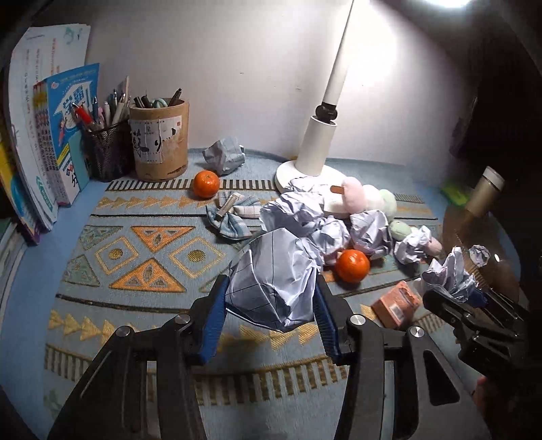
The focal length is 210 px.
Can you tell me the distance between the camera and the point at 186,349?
0.06 meters

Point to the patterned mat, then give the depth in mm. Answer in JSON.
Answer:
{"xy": [135, 263], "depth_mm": 190}

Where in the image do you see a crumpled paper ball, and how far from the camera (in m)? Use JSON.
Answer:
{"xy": [274, 281], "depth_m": 0.100}

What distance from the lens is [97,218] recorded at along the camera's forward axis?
219 mm

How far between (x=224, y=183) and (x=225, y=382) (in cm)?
27.5

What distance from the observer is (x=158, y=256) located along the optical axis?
0.20 m

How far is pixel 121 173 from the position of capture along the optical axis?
0.29 meters

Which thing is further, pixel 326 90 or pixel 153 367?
pixel 326 90

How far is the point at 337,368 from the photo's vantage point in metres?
0.15

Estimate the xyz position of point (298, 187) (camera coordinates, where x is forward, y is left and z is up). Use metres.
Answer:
(0.260, -0.038, 0.049)

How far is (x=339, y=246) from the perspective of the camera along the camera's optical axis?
8.56 inches

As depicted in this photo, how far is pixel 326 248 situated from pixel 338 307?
0.13 m

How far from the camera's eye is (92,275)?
0.16 m

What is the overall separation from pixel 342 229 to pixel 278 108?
0.25 m

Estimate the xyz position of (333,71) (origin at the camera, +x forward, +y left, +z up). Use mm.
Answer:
(238, -97, 231)

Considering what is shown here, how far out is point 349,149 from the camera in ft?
1.37

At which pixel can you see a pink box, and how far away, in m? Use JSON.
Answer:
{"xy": [394, 303], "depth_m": 0.189}

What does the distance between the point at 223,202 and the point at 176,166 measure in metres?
0.11

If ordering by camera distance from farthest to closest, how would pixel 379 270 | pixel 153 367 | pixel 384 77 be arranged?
pixel 384 77 → pixel 379 270 → pixel 153 367

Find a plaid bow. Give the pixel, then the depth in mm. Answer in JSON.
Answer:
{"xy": [230, 216], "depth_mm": 253}

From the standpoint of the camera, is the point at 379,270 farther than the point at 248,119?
No
